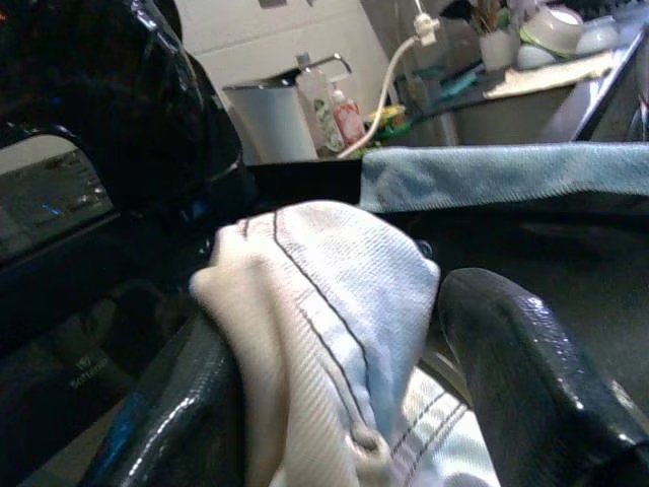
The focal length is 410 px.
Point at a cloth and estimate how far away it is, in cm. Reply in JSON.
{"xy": [402, 180], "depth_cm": 27.7}
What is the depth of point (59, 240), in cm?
28.3
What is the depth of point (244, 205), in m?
0.355
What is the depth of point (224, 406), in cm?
6.4
